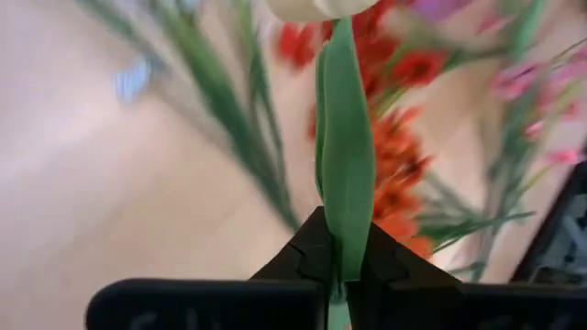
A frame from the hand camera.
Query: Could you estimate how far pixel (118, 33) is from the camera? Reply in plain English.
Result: It's about 17.8cm away.
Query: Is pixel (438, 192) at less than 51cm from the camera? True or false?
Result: true
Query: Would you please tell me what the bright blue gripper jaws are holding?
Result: The jaws are black, holding a green stem.
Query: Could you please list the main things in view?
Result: Gripper jaws, green stem and leaves, assorted flowers, pale surface, dark object at the right edge
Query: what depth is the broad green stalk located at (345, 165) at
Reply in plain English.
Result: Close to 7.9cm.
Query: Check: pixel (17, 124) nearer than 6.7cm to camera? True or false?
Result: false
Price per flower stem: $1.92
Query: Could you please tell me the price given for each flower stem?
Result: $1.92
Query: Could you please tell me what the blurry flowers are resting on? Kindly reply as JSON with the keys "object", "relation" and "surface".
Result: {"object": "flowers", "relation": "on", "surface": "light beige surface"}
